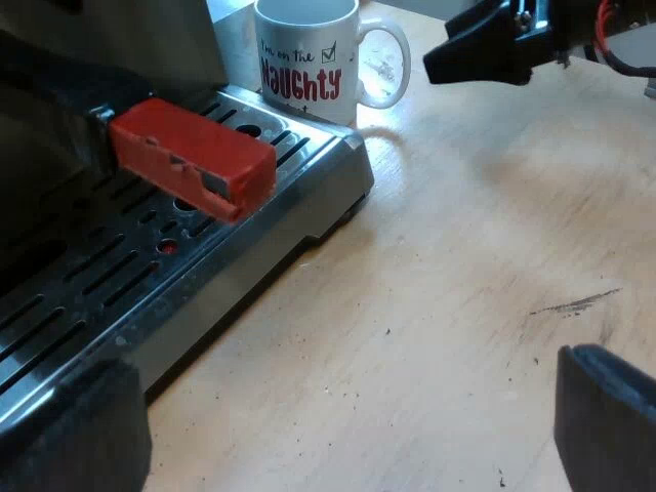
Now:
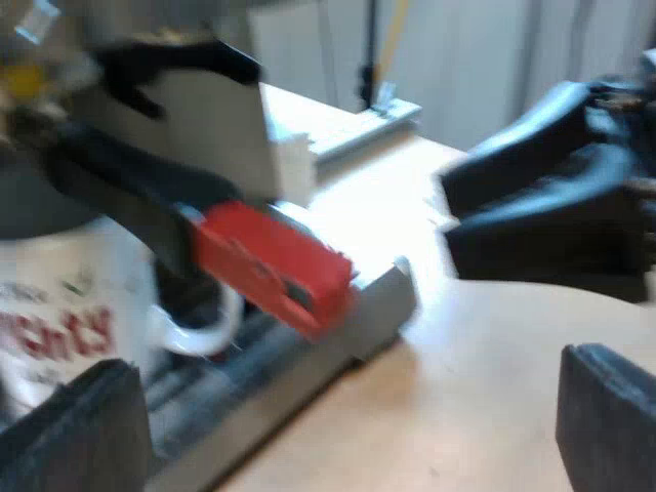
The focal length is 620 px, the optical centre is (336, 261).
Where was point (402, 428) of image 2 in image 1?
[356, 300]
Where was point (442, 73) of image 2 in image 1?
out of view
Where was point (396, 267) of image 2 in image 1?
[343, 140]
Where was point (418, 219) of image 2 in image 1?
[370, 92]
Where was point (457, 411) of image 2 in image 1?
[408, 280]
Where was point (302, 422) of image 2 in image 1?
[262, 301]
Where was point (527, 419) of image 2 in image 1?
[473, 282]
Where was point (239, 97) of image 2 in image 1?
out of view
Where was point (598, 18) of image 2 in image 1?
out of view
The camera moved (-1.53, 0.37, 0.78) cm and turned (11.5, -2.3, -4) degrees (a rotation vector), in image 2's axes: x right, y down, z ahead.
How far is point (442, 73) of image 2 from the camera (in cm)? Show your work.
Same point in image 1: out of view, so can't triangulate
Estimated depth ≈ 138.1 cm
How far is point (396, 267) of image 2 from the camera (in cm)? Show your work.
Same point in image 1: (343, 140)
Lens distortion: small
With the camera's turn undone = (343, 140) rotated by (-11.5, 2.3, 4) degrees = (372, 267)
Parallax in x = 372 − 396 = -24 px
Pixels from centre = 372 − 336 = 36 px
Depth = (focal length × move right − pixels from centre × move ahead) / parallax = (620 × (-1.53) − 36 × 0.78) / (-24) = (-948.6 − 28.08) / (-24) = -976.68 / (-24) = 40.7 cm
